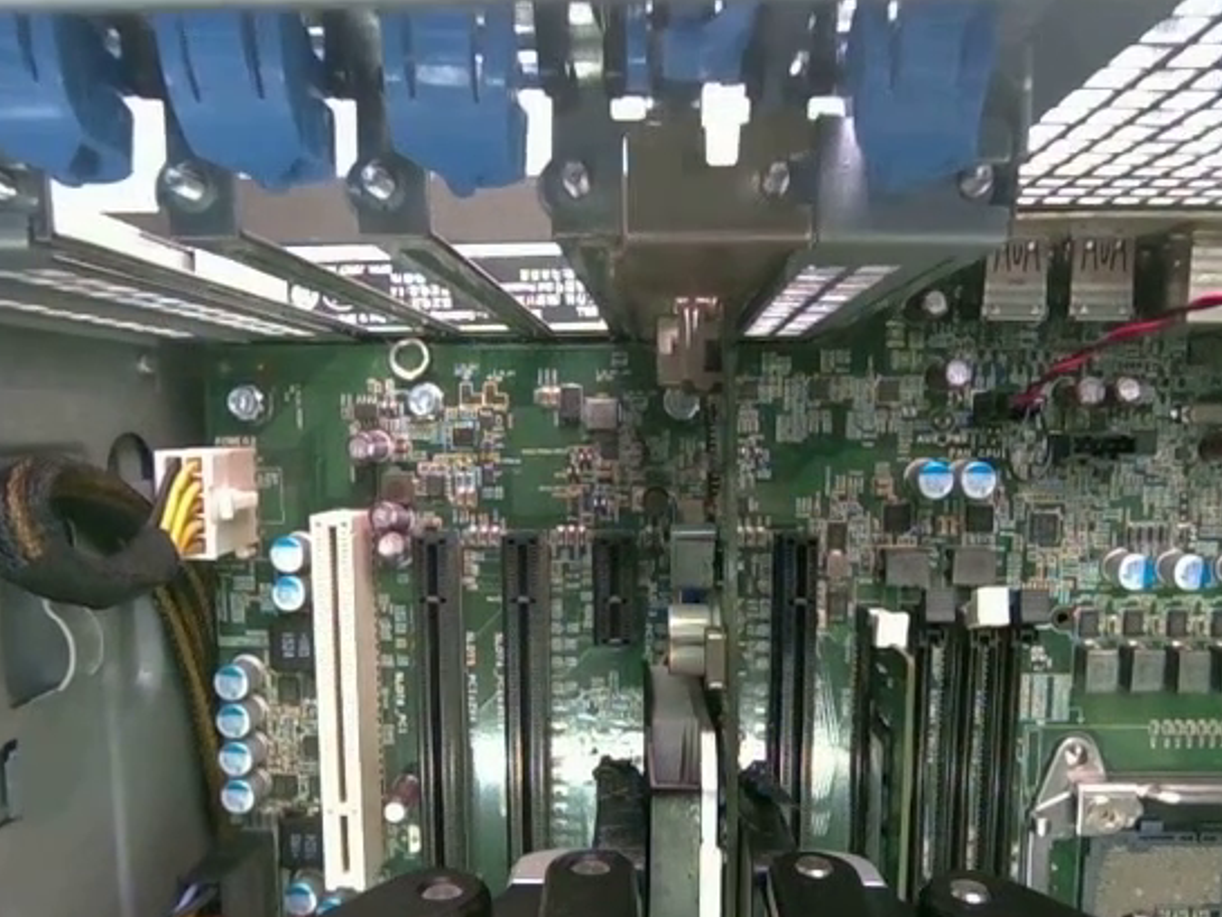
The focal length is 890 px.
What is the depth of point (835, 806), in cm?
20.8
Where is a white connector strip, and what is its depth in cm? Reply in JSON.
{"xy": [344, 601], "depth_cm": 19.5}
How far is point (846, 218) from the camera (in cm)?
9.1
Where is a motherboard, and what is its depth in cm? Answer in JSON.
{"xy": [1037, 644], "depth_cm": 19.6}
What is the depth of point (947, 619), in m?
0.18
